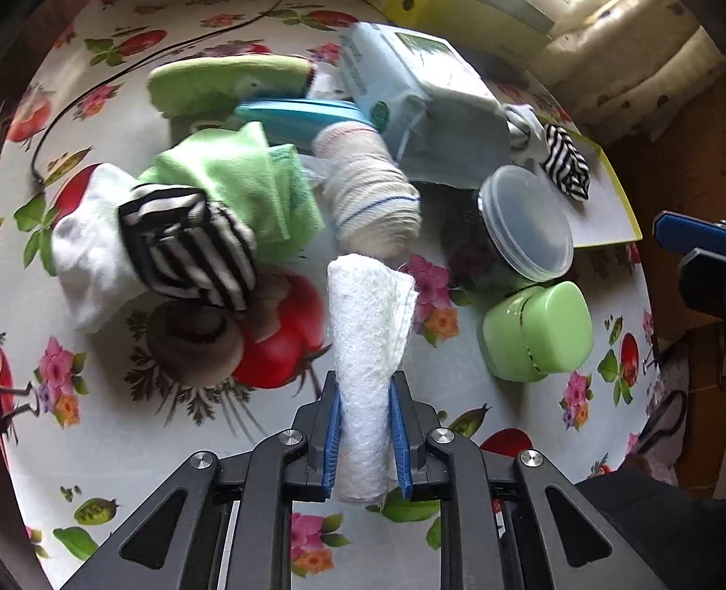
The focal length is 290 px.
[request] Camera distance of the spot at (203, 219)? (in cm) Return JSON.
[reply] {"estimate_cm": 10.2}
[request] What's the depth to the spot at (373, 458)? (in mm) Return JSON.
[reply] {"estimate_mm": 98}
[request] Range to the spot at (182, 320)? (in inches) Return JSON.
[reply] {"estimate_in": 5.3}
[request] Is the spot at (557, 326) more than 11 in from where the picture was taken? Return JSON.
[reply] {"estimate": false}
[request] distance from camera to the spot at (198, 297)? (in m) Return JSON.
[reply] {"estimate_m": 0.122}
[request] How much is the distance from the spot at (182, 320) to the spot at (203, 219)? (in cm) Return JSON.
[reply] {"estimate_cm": 6.4}
